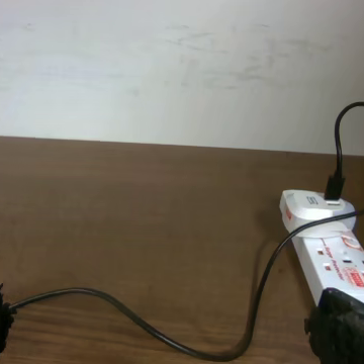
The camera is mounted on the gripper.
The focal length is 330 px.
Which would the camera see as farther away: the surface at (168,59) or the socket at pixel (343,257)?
the surface at (168,59)
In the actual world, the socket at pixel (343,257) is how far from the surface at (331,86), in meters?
0.351 meters
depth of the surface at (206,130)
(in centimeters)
61.8 centimeters
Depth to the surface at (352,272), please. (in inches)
12.5 inches
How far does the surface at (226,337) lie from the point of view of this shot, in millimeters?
277 millimeters
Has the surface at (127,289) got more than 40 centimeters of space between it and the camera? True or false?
false
